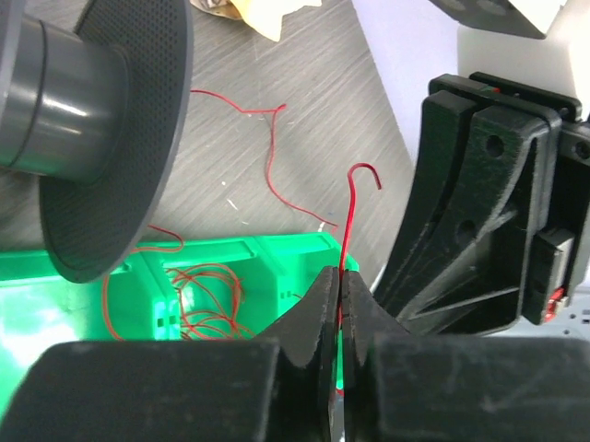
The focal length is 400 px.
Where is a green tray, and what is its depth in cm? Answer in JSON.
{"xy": [23, 312], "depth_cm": 28.6}
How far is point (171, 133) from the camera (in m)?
0.177
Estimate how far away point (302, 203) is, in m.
0.525
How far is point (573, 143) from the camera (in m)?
0.129
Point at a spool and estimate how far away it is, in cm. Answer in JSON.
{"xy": [72, 97], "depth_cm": 19.3}
